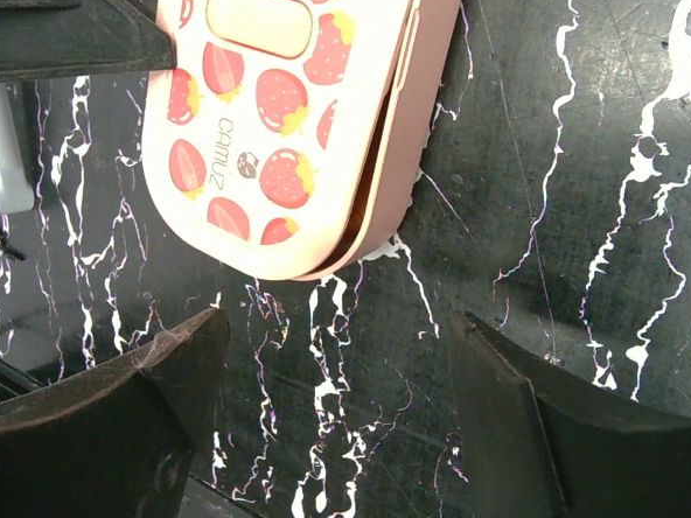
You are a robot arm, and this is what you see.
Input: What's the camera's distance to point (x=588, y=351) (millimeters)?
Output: That's 194 millimeters.
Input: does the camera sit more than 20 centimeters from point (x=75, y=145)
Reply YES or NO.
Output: YES.
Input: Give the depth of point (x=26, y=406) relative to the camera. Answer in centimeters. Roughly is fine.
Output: About 8 centimeters from the camera.
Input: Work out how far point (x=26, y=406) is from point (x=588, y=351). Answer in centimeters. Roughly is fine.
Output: Around 19 centimeters.
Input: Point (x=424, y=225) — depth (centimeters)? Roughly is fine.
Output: That's 22 centimeters.
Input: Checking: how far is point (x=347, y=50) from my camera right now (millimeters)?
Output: About 167 millimeters.
